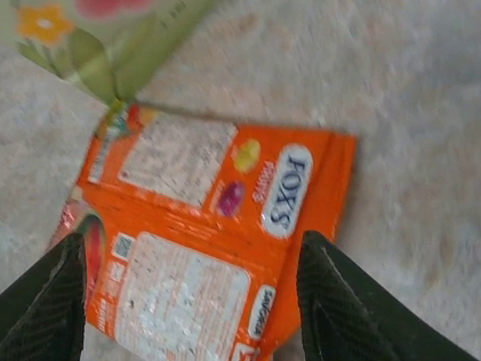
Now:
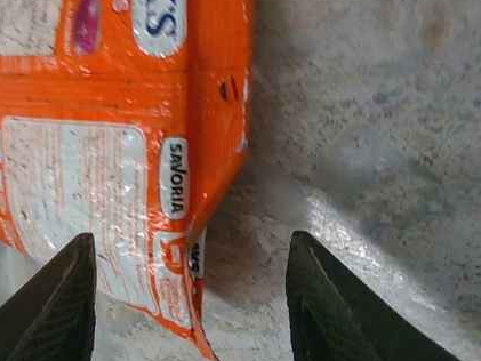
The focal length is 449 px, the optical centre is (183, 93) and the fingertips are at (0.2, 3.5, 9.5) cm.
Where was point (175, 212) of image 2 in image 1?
[255, 334]
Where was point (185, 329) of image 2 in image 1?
out of view
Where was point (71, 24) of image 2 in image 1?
[219, 195]
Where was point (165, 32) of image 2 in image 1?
[281, 223]
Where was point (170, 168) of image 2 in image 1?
[261, 304]
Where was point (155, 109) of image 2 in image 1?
[263, 266]
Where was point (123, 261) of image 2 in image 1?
[208, 357]
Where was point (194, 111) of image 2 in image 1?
[286, 276]
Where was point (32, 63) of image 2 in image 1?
[181, 206]
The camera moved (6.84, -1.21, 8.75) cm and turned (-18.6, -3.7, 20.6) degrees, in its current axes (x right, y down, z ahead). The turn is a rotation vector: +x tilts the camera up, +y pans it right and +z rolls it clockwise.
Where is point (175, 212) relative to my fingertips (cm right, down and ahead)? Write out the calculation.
Same point in image 1: (255, 334)
Lens distortion: small
Without the rotation = (255, 334) rotated by (18.6, 3.7, -20.6) degrees = (326, 133)
Disparity in x = 326 − 175 = 151 px
Pixels from centre = 326 − 183 = 143 px
Depth = (focal length × move right − pixels from centre × move ahead) / disparity = (449 × 6.84 − 143 × 8.75) / 151 = (3071.16 − 1251.25) / 151 = 1819.91 / 151 = 12.1 cm
Right of the camera = (x − centre x) × depth / focal length = (175 − 183) × 12.1 / 449 = -0.2 cm
Down from the camera = (y − centre y) × depth / focal length = (212 − 93) × 12.1 / 449 = 3.2 cm
From the fingertips = (right, down, depth) − fingertips = (-0.2, 3.2, 12.1) − (0.2, 3.5, 9.5) = (-0.4, -0.3, 2.6) cm
Between the fingers? no
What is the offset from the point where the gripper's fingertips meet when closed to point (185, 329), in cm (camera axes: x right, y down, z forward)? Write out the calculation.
Same point in image 1: out of view, so can't triangulate
Depth by eye ≈ 12.3 cm
Right of the camera = (x − centre x) × depth / focal length = (185 − 183) × 12.3 / 449 = 0.1 cm
Down from the camera = (y − centre y) × depth / focal length = (329 − 93) × 12.3 / 449 = 6.5 cm
From the fingertips = (right, down, depth) − fingertips = (0.1, 6.5, 12.3) − (0.2, 3.5, 9.5) = (-0.1, 3.0, 2.8) cm
Between the fingers? no
